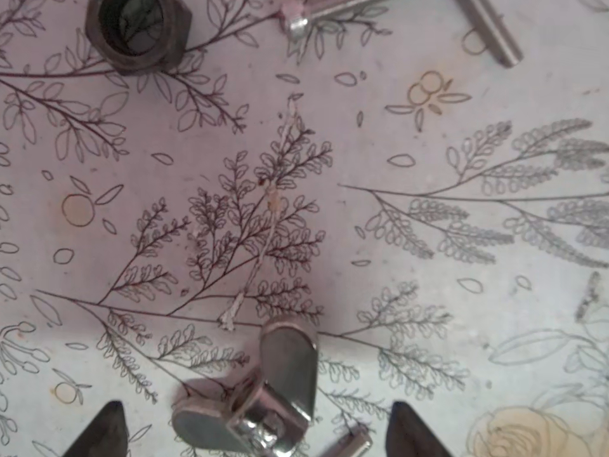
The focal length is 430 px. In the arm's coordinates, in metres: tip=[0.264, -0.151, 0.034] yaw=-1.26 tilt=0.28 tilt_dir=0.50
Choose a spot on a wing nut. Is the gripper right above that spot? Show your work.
Wing nut: at (245, 407)
Where the gripper would land: (267, 351)
Error right in the image ~ -0.006 m
Error up in the image ~ -0.015 m
Image right, in the arm's axes = (cos(yaw), sin(yaw)) = (cos(-1.26), sin(-1.26)) = (0.306, -0.952)
Image up, in the arm's axes = (-sin(yaw), cos(yaw)) = (0.952, 0.306)
Move = error right * image right + error up * image up = -0.006 * (0.306, -0.952) + (-0.015) * (0.952, 0.306) = (-0.016, 0.001) m
Goal = tip + move = (0.264, -0.151) + (-0.016, 0.001) = (0.248, -0.150) m
Distance to move = sqrt((-0.016)**2 + 0.001**2) = 0.016 m
Lined up (within 0.02 m)? 0.016 < 0.02, so yes
